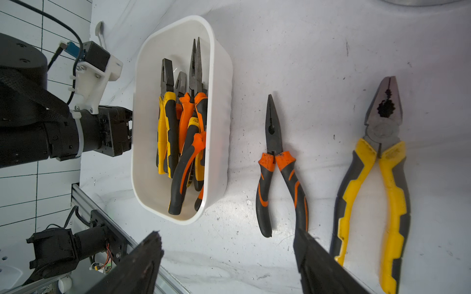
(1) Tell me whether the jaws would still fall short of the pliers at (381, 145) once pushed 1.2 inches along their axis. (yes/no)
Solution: Yes
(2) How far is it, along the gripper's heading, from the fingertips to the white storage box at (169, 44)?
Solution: Approx. 23.0 centimetres
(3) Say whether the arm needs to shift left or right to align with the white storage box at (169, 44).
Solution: Left
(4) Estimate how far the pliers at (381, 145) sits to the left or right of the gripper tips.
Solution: 13.2 centimetres to the right
